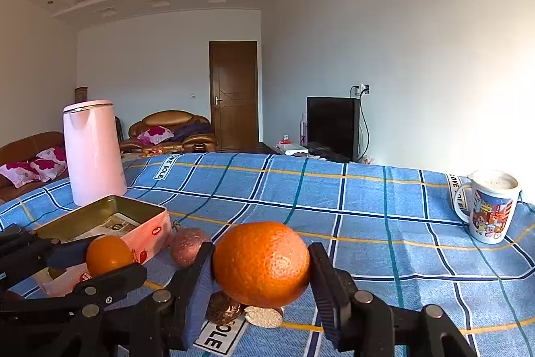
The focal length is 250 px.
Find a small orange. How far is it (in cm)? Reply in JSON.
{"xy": [260, 260], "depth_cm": 9.5}
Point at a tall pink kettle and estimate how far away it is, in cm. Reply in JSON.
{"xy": [95, 166], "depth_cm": 42.4}
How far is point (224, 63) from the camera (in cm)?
412.9
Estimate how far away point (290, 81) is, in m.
3.005
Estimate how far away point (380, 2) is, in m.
1.193
